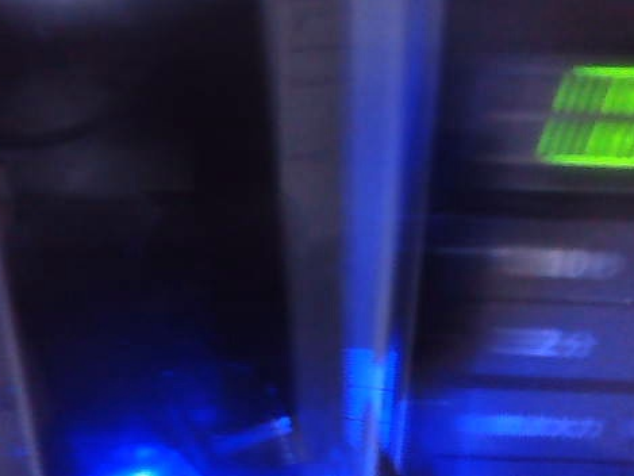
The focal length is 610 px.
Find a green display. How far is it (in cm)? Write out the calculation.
Location: (626, 118)
Edge pixels: (624, 167), (626, 65)
Size in pixels = sqrt((626 - 624)**2 + (167 - 65)**2) = 102 px
Real size ~ 1.4 cm
Distance = focal length * real size / size in pixels = 610 * 1.4 / 102 = 8.4 cm
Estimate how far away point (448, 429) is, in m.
0.10
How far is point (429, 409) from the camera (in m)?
0.10
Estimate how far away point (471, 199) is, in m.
0.09
